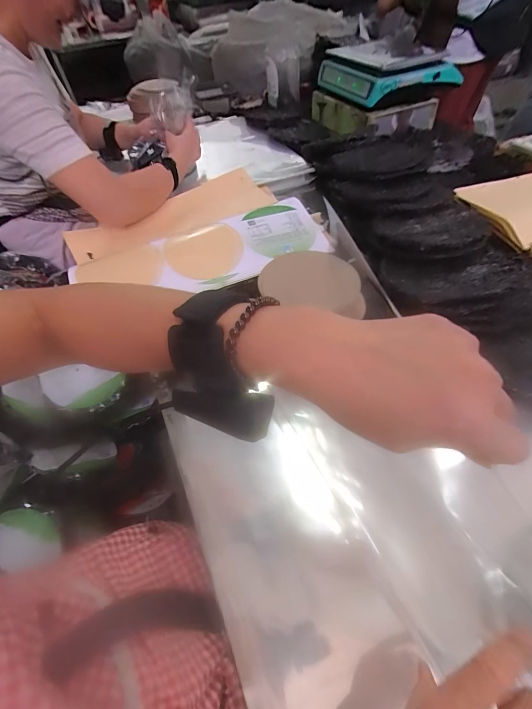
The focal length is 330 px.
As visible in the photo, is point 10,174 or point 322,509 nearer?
point 322,509

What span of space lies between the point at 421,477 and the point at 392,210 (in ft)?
1.644

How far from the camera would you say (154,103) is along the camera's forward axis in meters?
1.106

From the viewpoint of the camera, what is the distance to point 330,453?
0.419 metres

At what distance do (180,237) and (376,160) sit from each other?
1.504 feet

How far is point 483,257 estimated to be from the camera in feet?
1.748

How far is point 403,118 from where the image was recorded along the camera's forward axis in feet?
3.175

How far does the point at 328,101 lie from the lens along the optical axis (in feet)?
3.486

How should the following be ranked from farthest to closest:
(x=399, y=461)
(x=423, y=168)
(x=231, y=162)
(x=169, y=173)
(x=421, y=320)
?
(x=231, y=162), (x=169, y=173), (x=423, y=168), (x=399, y=461), (x=421, y=320)

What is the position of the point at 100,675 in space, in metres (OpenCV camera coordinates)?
(-0.123, 0.238, 0.241)

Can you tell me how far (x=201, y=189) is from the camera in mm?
824

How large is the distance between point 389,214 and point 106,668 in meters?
0.734

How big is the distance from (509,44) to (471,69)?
13.4 cm

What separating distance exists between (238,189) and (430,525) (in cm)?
80.6

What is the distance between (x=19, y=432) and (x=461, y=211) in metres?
0.908

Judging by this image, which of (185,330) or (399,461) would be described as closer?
(185,330)

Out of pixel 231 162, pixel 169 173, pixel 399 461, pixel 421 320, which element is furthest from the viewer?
pixel 231 162

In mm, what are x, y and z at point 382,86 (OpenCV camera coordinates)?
(319, -737, 893)

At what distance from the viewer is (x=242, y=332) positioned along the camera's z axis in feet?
0.587

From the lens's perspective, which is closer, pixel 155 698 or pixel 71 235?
pixel 155 698

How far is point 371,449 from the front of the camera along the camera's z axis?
0.393 meters

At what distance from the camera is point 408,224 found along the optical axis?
601mm

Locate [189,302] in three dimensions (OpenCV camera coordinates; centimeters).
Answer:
(-4.6, -3.1, 19.5)
